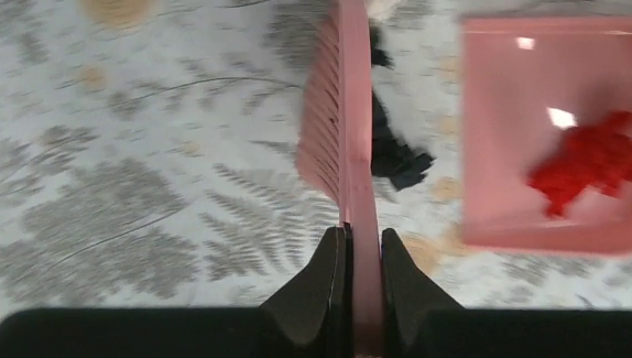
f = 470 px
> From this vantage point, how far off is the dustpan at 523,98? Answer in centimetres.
It's 26.5 centimetres away.
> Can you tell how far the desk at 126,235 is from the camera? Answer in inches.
Roughly 13.1 inches.
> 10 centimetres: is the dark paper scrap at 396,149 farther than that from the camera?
Yes.
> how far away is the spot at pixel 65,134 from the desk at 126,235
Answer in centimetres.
Approximately 7.4 centimetres.
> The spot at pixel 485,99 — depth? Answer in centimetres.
26.9 centimetres or so.
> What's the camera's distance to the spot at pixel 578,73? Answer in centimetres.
Roughly 25.5 centimetres.
